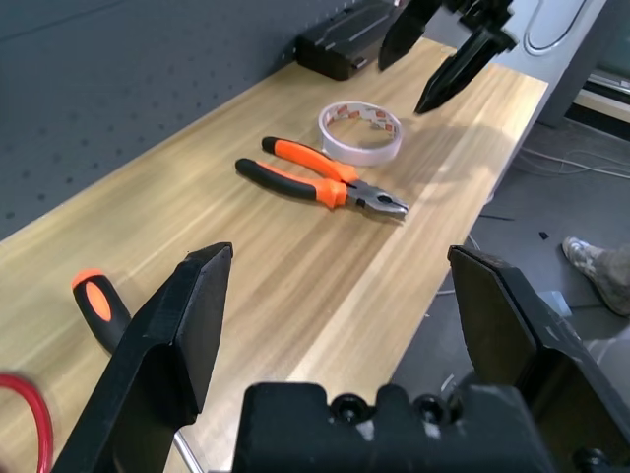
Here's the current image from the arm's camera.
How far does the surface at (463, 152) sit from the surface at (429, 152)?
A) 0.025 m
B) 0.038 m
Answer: B) 0.038 m
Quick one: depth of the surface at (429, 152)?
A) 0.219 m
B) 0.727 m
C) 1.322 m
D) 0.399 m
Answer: D) 0.399 m
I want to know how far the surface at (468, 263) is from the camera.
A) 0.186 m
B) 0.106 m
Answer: B) 0.106 m
